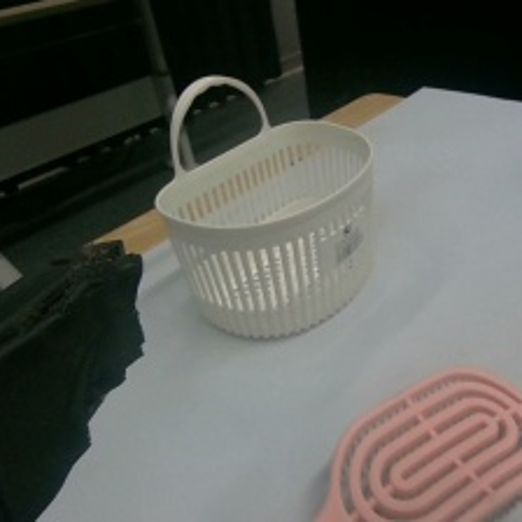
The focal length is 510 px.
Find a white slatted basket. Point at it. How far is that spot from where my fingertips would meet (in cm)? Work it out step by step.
Where the fingertips would meet: at (376, 276), depth ≈ 11.4 cm
White slatted basket: at (269, 236), depth ≈ 29.9 cm
Ahead = object depth − fingertip depth = 29.9 − 11.4 = 18.5 cm
Right of the fingertips ≈ -4.7 cm
Down from the fingertips ≈ -1.1 cm
Distance = √(ahead² + right² + down²) = √(18.5² + (-4.7)² + (-1.1)²) = 19.1 cm
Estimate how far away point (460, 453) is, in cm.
23.8
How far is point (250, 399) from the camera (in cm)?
31.7
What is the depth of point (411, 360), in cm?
33.1
